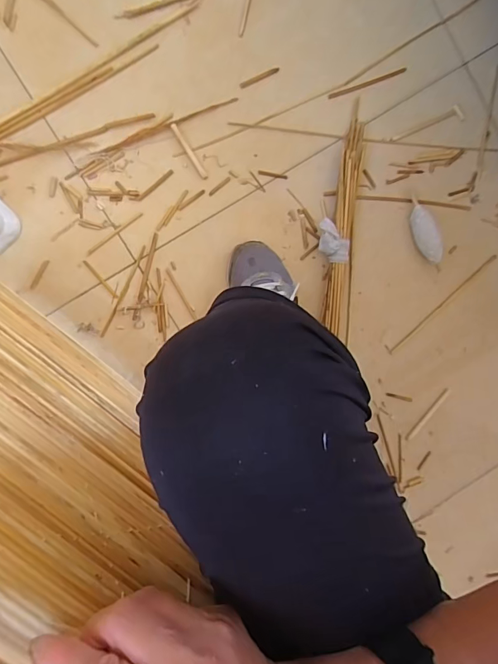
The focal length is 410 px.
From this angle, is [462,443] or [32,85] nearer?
[32,85]

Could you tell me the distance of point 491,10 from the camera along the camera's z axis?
632 mm

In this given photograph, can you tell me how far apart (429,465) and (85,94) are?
2.587ft

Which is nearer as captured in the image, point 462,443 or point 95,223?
point 95,223

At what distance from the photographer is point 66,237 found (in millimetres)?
612

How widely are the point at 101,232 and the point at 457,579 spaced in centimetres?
82.8

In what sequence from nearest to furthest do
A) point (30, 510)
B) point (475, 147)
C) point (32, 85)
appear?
point (30, 510) < point (32, 85) < point (475, 147)

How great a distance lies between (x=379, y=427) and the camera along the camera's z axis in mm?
678

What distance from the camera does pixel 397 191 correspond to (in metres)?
0.647

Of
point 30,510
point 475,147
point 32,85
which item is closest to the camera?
point 30,510

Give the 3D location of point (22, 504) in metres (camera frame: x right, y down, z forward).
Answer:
(-0.145, 0.111, 0.266)

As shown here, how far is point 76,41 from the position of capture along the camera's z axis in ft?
1.949

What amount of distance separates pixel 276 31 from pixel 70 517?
68.3 cm

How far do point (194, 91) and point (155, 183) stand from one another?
0.482 ft

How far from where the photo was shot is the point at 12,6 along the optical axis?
0.583 meters

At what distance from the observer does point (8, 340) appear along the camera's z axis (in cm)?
43.9

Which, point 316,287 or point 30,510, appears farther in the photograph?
point 316,287

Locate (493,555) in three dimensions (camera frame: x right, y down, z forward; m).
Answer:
(0.431, 0.394, 0.732)

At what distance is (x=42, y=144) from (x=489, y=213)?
2.277 ft

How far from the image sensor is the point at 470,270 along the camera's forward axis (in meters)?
0.668

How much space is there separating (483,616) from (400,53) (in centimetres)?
70.9

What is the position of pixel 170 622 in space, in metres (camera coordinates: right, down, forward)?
(-0.039, 0.142, 0.203)

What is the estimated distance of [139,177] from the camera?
61.5 cm
